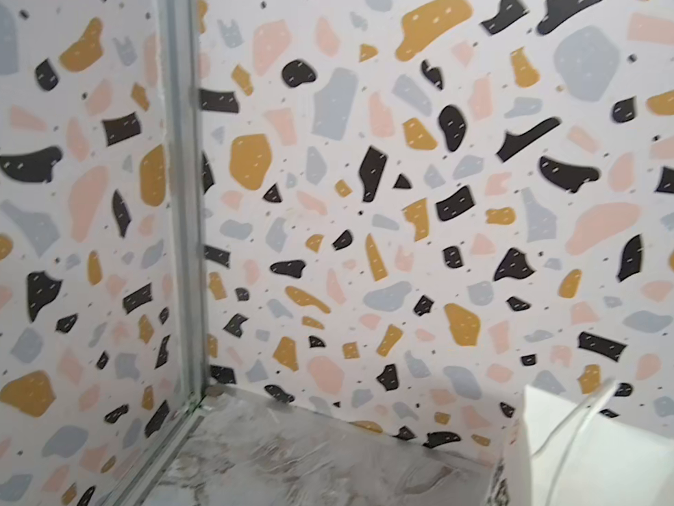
Operator: From the camera, how far is the surface at [219, 437]? A rough figure will do. Tell me briefly.
Robot: Approximately 0.60 m.
Operator: Tell me the distance between the surface at [52, 105] and the surface at [219, 437]. A rough figure will do. Tell me briefly.
Robot: Approximately 0.41 m.
Operator: Say the depth of the surface at [52, 105]. A rough figure will do. Tell me briefly.
Robot: Somewhere near 0.41 m.
Operator: If you measured straight from the surface at [540, 282] to the surface at [405, 330] with a ruler, what would you get? A rough figure will do. Answer in a sentence.
Robot: It comes to 0.17 m.
